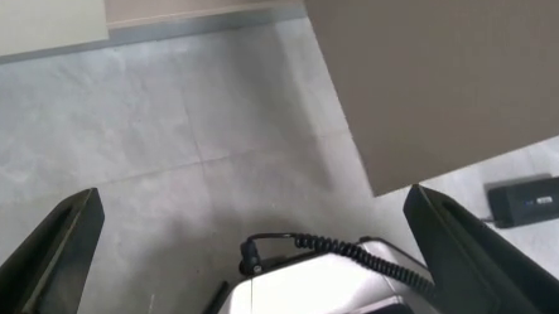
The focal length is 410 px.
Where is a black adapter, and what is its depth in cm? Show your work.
Pixel: (536, 197)
Endpoints: (531, 182), (539, 221)
Size in the image = √((539 - 531)² + (221 - 182)²) = 40 px
Actual size ≈ 8.4 cm
Distance = focal length × actual size / size in the image = 410 × 8.4 / 40 = 86.1 cm
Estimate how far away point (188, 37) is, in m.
0.803
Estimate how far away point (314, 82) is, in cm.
85.6
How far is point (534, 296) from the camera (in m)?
0.096
